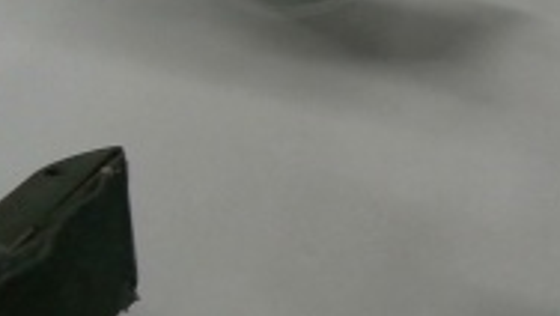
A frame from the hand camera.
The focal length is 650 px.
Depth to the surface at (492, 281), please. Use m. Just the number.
0.130
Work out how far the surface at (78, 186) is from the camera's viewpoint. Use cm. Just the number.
8.5
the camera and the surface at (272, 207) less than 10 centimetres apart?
Nope.
